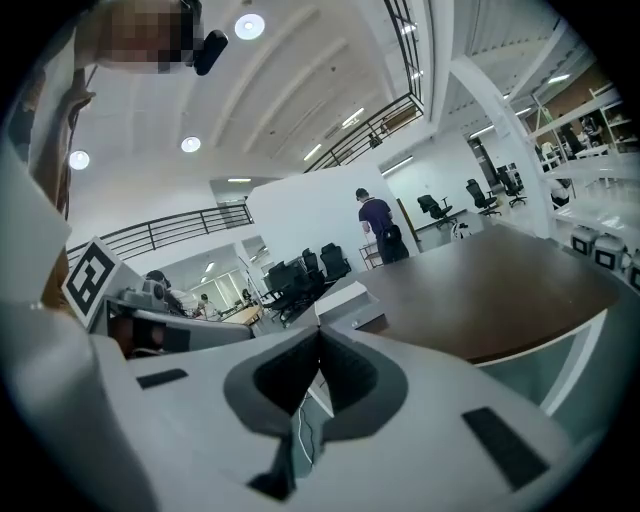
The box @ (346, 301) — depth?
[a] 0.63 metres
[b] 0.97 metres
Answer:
a
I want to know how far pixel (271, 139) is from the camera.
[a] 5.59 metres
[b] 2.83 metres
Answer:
a
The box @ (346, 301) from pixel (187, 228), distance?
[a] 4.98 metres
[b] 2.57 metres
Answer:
a
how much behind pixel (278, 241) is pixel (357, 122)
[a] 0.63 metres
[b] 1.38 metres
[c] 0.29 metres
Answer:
b
